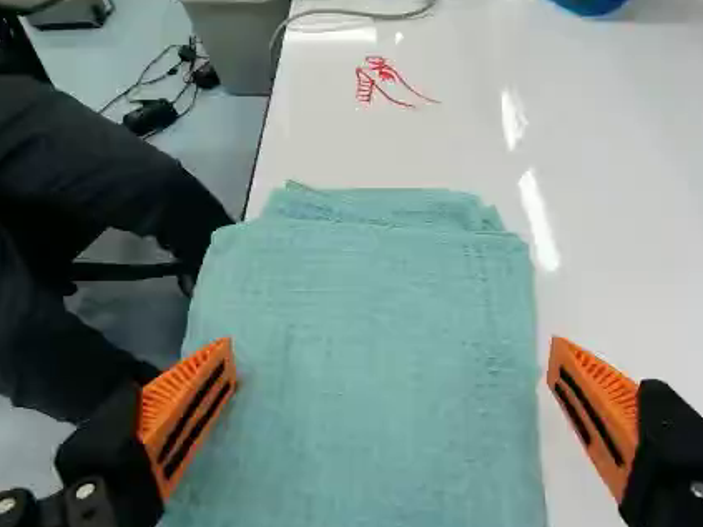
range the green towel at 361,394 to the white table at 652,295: 7.1 inches
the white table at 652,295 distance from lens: 8.7 inches
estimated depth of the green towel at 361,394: 7.5 inches
